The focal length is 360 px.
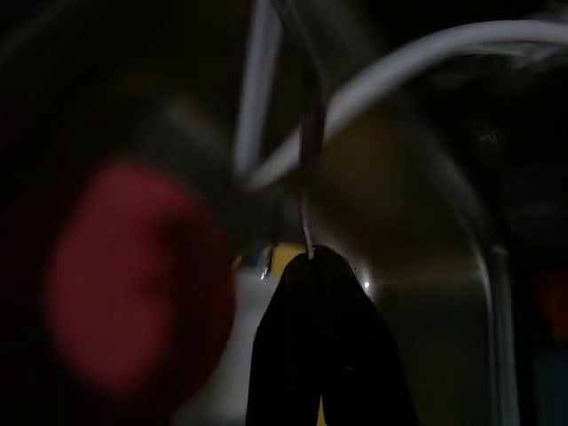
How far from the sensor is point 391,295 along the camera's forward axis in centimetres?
53.1

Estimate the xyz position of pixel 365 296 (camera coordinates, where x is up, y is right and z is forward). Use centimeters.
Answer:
(-2.1, 2.0, 8.5)

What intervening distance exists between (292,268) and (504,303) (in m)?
0.47

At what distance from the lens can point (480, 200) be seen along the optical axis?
1.369 ft

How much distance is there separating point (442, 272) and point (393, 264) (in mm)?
67

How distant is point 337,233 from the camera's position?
19.72 inches

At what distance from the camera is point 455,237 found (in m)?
0.45

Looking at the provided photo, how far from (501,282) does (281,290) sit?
0.48 meters

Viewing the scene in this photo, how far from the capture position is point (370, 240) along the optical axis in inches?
19.42

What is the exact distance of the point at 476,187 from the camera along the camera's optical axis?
41.2cm

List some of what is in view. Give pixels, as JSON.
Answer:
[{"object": "thin metal utensil", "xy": [306, 186]}]

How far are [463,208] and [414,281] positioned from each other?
149mm

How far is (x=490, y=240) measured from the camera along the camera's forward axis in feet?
1.47

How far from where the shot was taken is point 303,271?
95 millimetres

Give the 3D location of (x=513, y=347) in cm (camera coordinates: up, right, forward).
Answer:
(-16.9, 28.2, 43.2)
